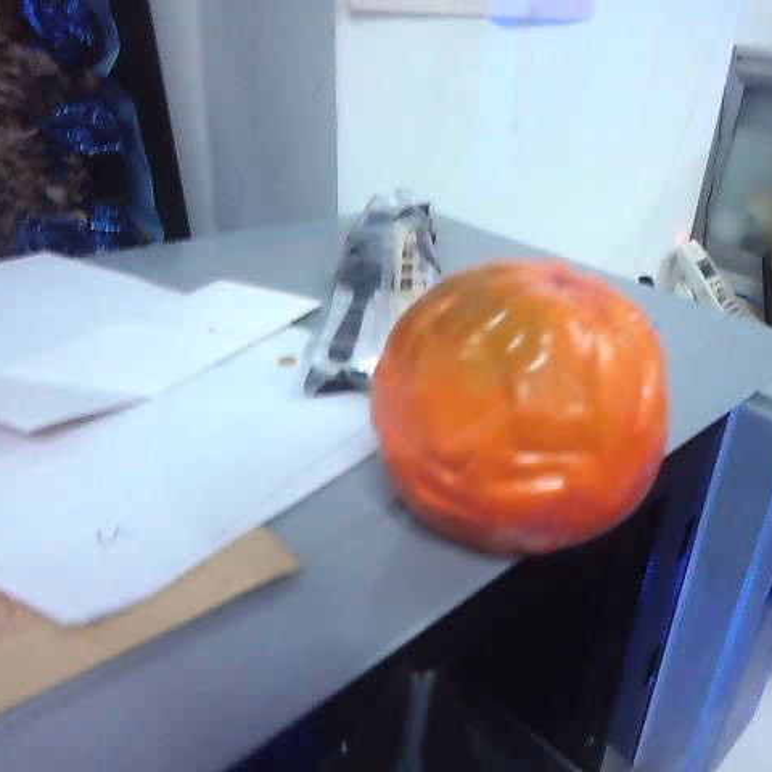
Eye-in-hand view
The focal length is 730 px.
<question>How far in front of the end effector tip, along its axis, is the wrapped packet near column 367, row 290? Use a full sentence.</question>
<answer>Only counting the approach direction, the wrapped packet near column 367, row 290 is forward of the fingertip plane by 0.254 meters.</answer>
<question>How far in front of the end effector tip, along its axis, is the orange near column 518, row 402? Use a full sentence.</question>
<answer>Only counting the approach direction, the orange near column 518, row 402 is forward of the fingertip plane by 0.074 meters.</answer>
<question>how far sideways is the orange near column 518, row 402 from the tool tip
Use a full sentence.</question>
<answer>Laterally, the orange near column 518, row 402 lies away from the gripper tips by 0.014 meters right.</answer>
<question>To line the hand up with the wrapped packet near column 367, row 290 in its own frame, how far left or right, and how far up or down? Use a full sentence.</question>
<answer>In the gripper's frame, pointing the fingers straight at the wrapped packet near column 367, row 290 calls for a shift of 0.052 meters left and 0.046 meters down.</answer>
